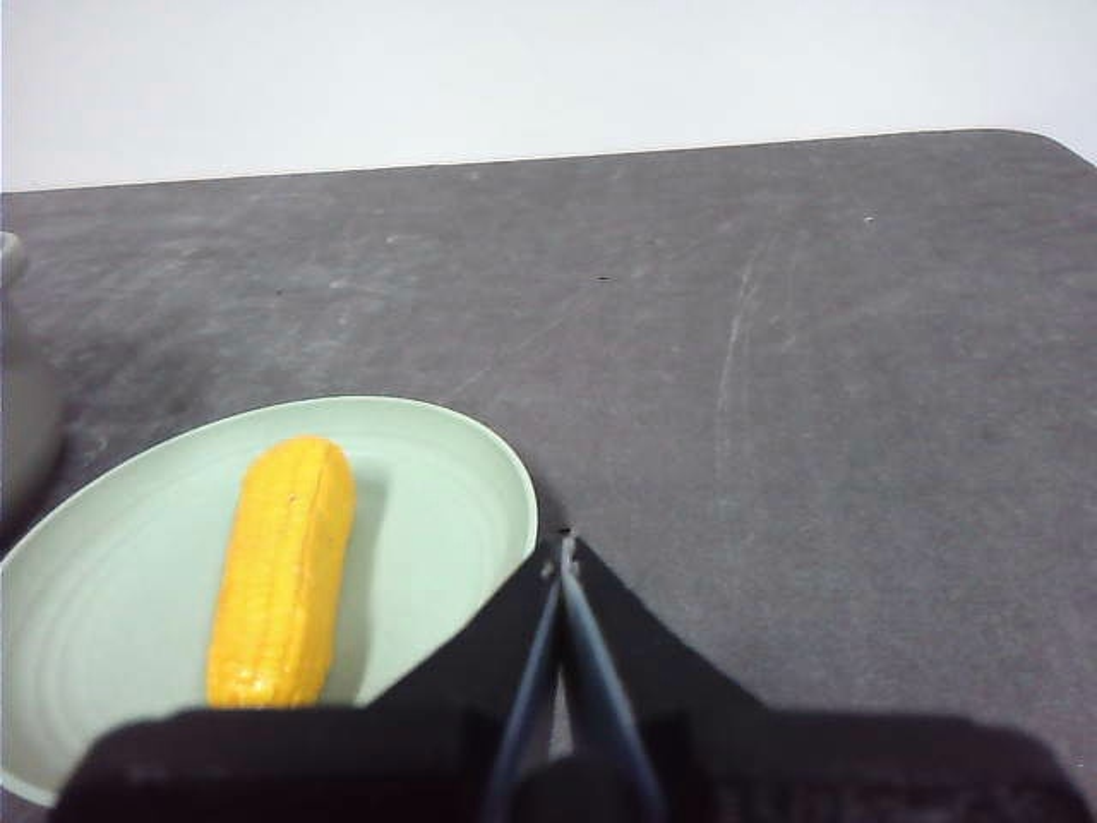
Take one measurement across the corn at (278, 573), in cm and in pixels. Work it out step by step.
True span ≈ 3.8 cm
Endpoints: (224, 563), (339, 585)
Span in the image = √((339 − 224)² + (585 − 563)²) = 117 px
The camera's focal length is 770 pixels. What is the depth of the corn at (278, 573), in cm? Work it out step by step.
Distance = focal length × true span / span in the image = 770 × 3.8 / 117 = 25.0 cm
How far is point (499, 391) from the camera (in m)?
0.407
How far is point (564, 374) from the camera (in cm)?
41.6
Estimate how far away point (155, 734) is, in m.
0.055
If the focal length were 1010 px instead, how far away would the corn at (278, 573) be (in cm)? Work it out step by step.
Distance = focal length × true span / span in the image = 1010 × 3.8 / 117 = 32.8 cm
